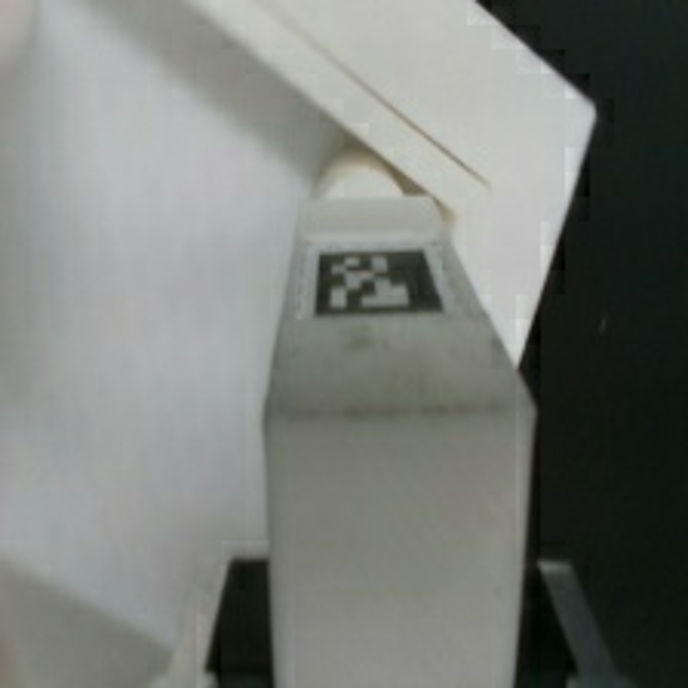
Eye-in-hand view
Operator: I need to know: is the spot at (634, 302) nearer the camera than the spot at (290, 50) is?
A. No
B. Yes
Robot: A. No
Operator: Compute the norm of the vector from the spot at (290, 50) to the spot at (201, 440).
A. 8.4 cm
B. 5.6 cm
C. 3.8 cm
Robot: A. 8.4 cm
Operator: Guess how far the spot at (170, 204) is from the lens.
A. 15.0 cm
B. 29.8 cm
Robot: A. 15.0 cm
Operator: Which is closer: the spot at (201, 440), the spot at (195, 81)?
A. the spot at (201, 440)
B. the spot at (195, 81)
Robot: B. the spot at (195, 81)
